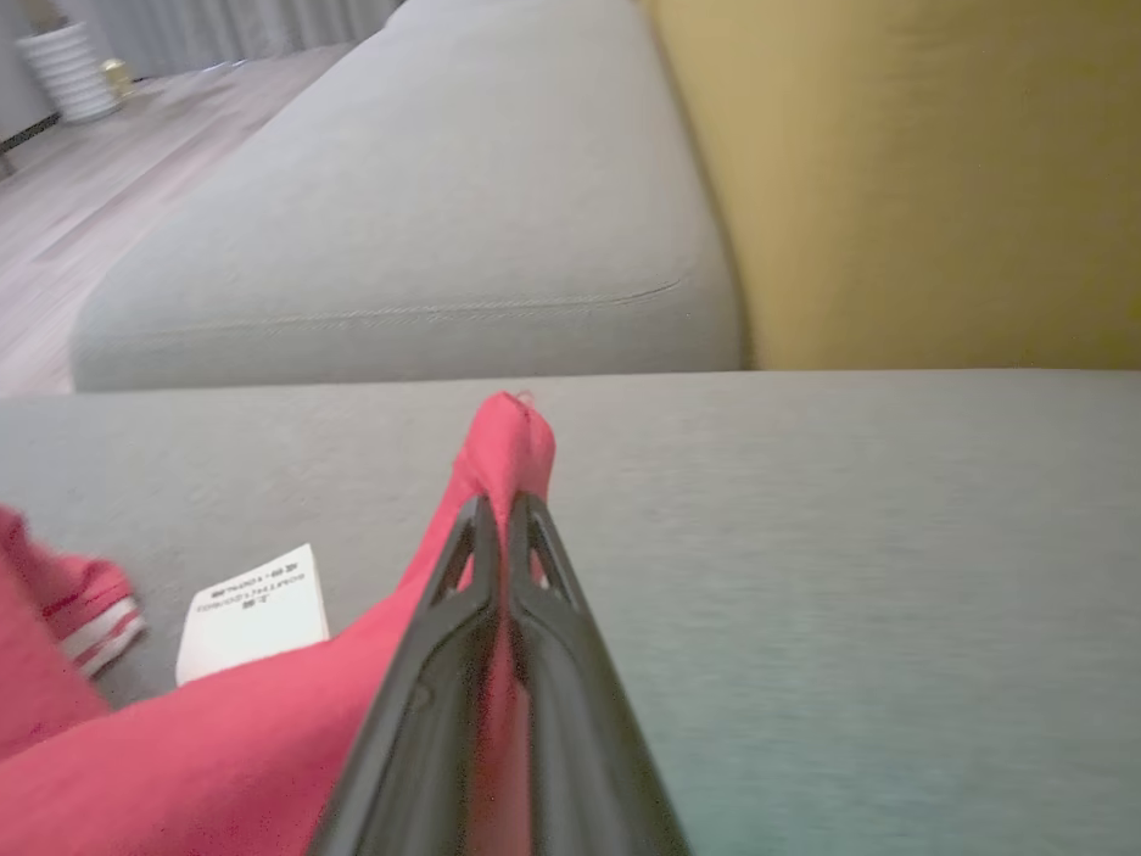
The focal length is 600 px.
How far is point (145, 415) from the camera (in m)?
0.321
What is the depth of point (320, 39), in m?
3.081
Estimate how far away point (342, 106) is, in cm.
70.3
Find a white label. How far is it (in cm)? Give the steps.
Pixel: (257, 610)
Opposite edges: (182, 633), (321, 590)
Apparent span = sqrt((321 - 182)^2 + (633 - 590)^2) = 145 px
Real span ≈ 4.8 cm
Depth = focal length * real span / apparent span = 600 * 4.8 / 145 = 19.9 cm
